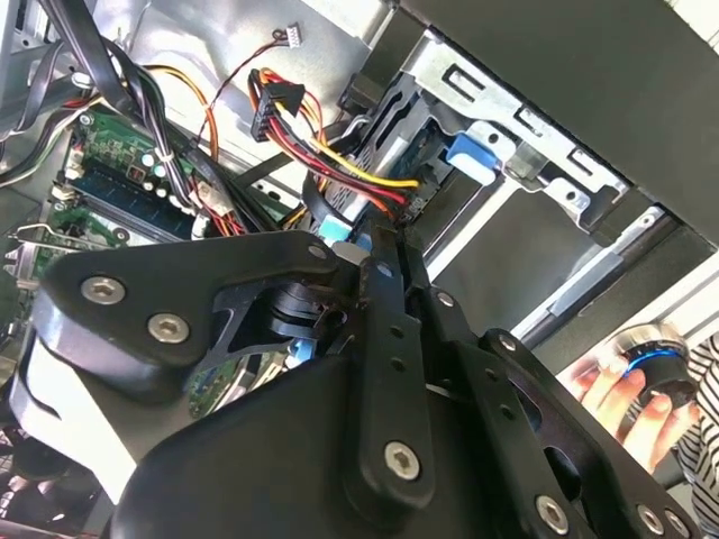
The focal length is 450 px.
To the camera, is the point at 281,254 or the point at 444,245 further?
the point at 444,245

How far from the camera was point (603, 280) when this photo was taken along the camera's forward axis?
155 mm

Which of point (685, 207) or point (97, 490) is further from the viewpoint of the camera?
point (97, 490)

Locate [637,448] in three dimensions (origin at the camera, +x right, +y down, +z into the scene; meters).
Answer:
(0.243, 0.157, 0.383)

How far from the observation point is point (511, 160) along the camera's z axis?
0.155 meters

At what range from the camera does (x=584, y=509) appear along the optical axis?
0.083m

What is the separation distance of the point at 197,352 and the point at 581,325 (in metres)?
0.143

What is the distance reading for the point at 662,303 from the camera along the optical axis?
1.255 feet

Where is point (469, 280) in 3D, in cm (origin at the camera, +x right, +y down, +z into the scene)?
(6.6, 0.8, 26.2)

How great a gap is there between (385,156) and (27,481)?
0.338 meters

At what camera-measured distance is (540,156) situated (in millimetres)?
153

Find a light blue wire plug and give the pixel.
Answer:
(334, 231)

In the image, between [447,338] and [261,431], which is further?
[447,338]

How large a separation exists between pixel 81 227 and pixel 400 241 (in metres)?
0.276

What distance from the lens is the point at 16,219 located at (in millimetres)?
304

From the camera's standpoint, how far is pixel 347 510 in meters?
0.061

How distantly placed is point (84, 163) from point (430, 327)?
0.279 m

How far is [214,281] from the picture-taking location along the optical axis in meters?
0.085
